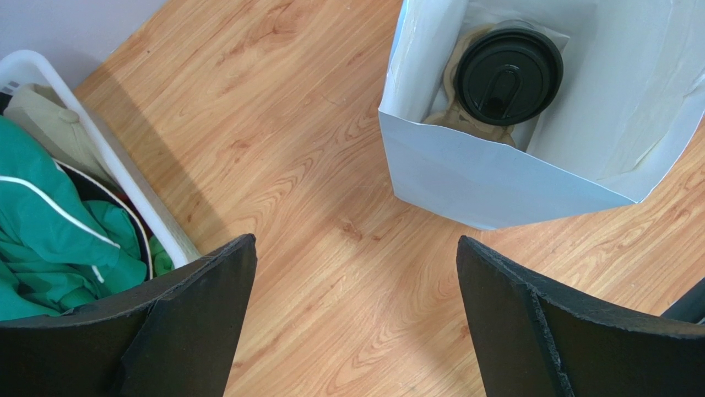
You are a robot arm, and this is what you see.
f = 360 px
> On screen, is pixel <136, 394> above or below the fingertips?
below
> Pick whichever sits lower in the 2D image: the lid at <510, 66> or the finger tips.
the finger tips
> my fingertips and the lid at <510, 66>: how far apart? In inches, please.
9.6
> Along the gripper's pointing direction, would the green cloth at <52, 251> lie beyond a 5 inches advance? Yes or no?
no
